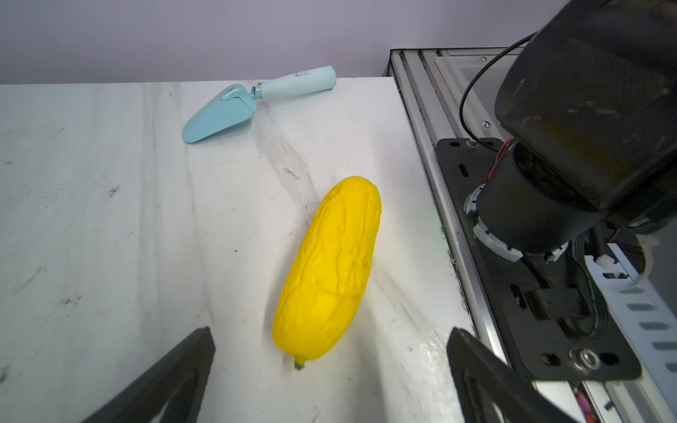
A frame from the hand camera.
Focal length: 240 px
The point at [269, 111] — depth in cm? Approx. 29.5 centimetres
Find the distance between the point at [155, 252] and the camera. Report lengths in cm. Approx. 19.0 centimetres
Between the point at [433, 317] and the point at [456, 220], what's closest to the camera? The point at [433, 317]
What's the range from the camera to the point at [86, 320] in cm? Approx. 16.2 centimetres
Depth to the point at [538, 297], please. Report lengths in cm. Approx. 15.5 centimetres
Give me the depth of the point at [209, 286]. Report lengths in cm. Approx. 17.5 centimetres
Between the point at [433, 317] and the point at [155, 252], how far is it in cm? Approx. 21.5 centimetres
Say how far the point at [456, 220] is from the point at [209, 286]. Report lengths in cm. Approx. 20.3 centimetres
